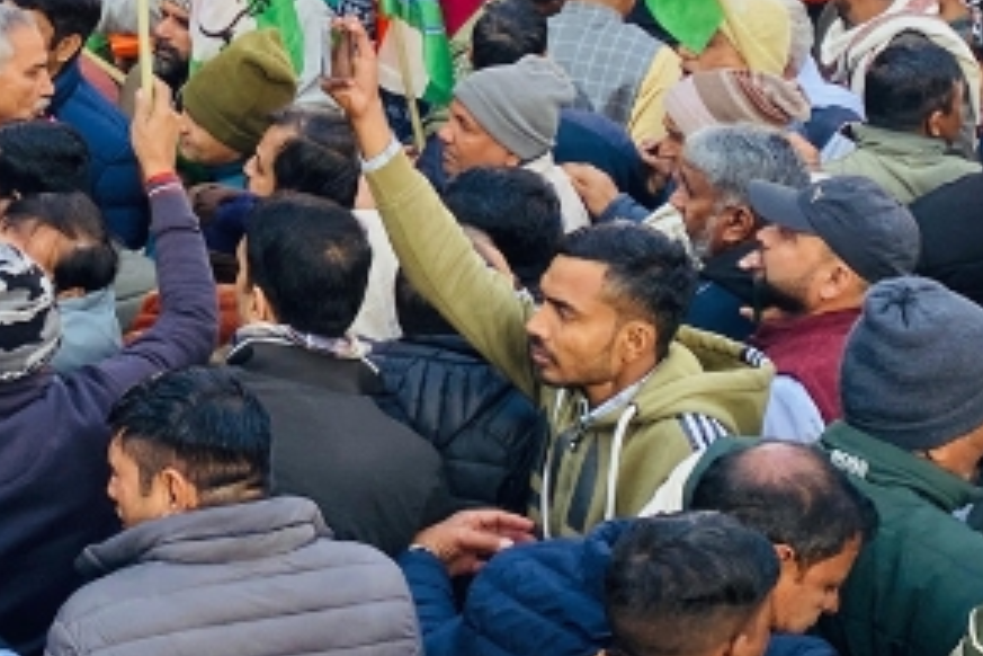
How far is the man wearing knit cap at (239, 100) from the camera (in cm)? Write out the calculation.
Endpoints: (239, 35), (238, 164)
True size ≈ 31.7 cm
Size in pixels = √((239 - 238)² + (164 - 35)²) = 129 px
Focal length ≈ 2600 px
Distance from the camera = focal length × true size / size in pixels = 2600 × 31.7 / 129 = 638.9 cm
